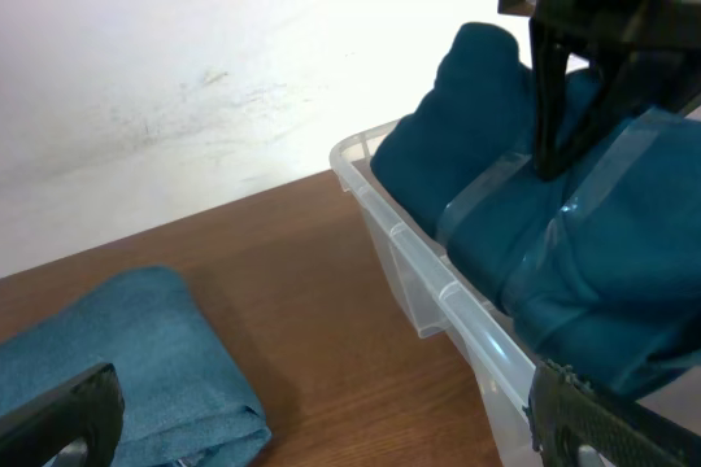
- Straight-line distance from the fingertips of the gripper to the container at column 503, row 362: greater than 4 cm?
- Yes.
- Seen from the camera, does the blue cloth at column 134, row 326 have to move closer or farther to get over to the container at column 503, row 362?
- Closer.
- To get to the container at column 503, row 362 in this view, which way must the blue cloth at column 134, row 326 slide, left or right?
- Right.
